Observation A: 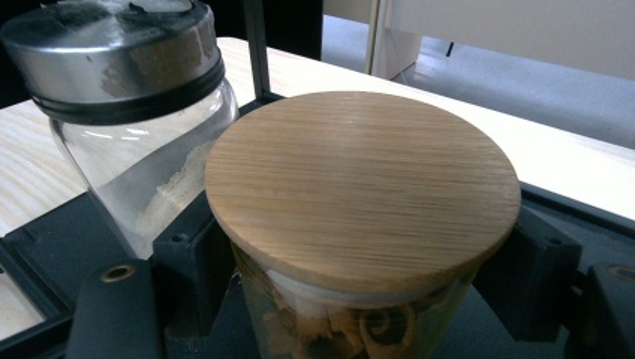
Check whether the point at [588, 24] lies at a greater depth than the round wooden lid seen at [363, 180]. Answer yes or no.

yes

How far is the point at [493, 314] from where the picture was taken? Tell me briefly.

13.5 centimeters from the camera.

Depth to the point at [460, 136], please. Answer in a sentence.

The depth is 7.9 centimeters.

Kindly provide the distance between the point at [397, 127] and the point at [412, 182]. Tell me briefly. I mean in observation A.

Close to 2.1 centimeters.

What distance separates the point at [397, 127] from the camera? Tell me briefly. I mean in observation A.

Looks like 8.2 centimeters.

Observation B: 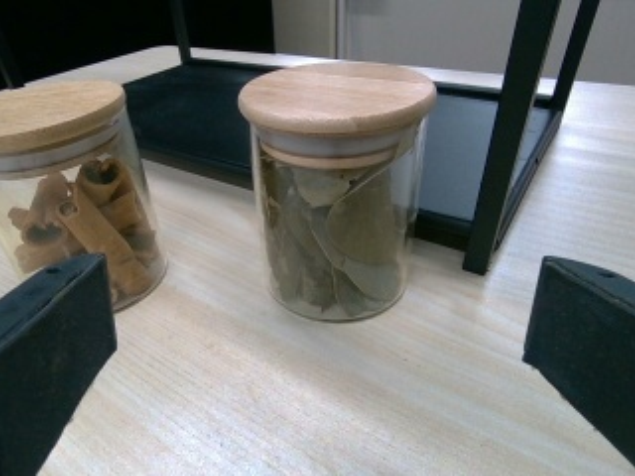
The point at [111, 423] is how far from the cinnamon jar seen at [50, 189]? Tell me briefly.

7.7 centimeters or so.

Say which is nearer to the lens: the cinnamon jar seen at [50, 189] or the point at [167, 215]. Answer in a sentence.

It looks like the cinnamon jar seen at [50, 189] is nearer.

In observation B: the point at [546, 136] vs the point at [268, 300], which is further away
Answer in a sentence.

The point at [546, 136] lies farther out.

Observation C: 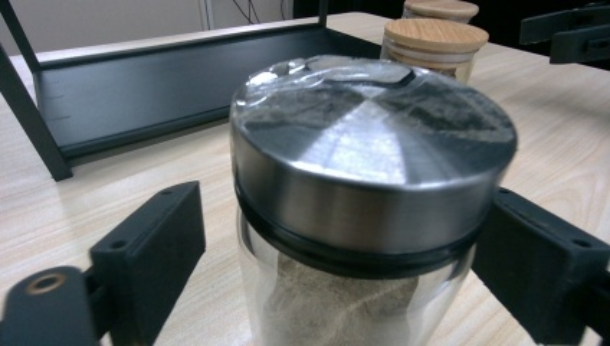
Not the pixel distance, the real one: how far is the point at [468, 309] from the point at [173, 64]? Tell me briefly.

Estimated: 36.3 centimeters.

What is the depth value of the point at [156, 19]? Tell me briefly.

Estimated at 144.2 centimeters.

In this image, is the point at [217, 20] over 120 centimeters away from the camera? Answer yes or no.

yes

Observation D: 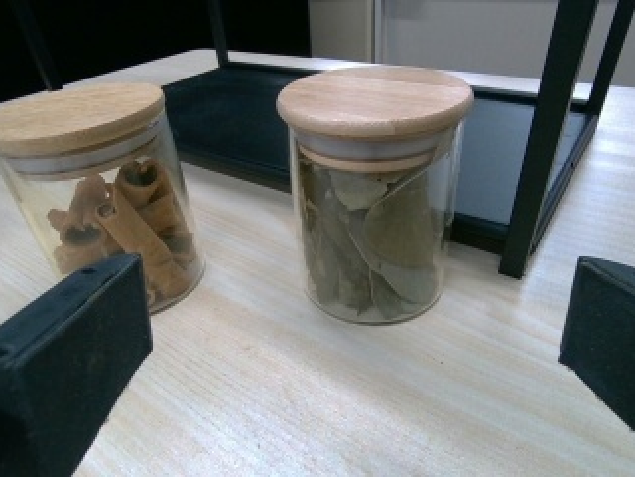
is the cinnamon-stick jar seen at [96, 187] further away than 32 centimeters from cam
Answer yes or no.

no

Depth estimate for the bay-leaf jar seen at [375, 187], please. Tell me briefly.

About 13.1 centimeters.

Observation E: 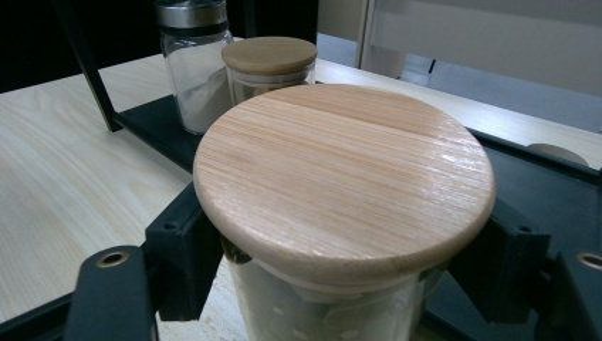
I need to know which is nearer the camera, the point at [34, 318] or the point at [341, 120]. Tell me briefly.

Should be the point at [34, 318].

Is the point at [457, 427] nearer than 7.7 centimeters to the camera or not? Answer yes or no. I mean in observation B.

no

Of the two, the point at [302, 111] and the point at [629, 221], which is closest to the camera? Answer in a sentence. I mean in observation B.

That would be the point at [302, 111].

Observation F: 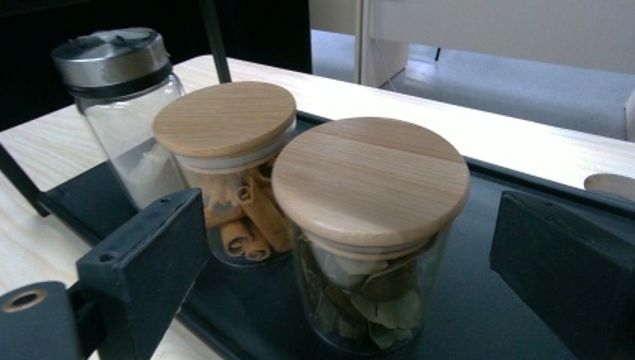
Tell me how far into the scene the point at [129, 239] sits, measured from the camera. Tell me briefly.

Estimated at 6.6 centimeters.

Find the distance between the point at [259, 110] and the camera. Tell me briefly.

About 14.3 centimeters.

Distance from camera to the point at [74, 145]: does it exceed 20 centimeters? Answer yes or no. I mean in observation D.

no

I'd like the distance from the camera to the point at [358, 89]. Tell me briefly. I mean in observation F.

Close to 38.4 centimeters.

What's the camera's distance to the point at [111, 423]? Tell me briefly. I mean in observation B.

13.0 centimeters, roughly.

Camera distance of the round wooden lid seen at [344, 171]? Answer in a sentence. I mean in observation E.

It's about 6.8 centimeters away.

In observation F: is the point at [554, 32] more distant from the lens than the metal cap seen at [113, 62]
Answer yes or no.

yes

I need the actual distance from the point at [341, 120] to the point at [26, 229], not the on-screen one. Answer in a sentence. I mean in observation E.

The distance is about 22.5 centimeters.

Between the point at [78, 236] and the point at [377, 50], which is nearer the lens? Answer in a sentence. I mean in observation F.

The point at [78, 236] is closer to the camera.

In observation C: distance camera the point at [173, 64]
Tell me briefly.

Around 35.6 centimeters.

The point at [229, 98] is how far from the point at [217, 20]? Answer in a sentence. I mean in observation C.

It's about 152.7 centimeters.

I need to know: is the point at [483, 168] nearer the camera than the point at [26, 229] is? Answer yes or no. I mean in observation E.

yes

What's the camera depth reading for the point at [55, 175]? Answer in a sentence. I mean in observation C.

The camera is 19.1 centimeters from the point at [55, 175].

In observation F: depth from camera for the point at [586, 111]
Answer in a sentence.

I'd say 153.1 centimeters.

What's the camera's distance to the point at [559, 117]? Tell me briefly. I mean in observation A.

About 149.2 centimeters.

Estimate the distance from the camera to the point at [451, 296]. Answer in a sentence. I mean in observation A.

Its depth is about 6.1 centimeters.

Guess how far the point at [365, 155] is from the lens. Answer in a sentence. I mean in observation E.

That's 7.2 centimeters.

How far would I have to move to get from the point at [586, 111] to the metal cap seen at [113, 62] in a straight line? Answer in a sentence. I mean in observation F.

It comes to 196.3 centimeters.

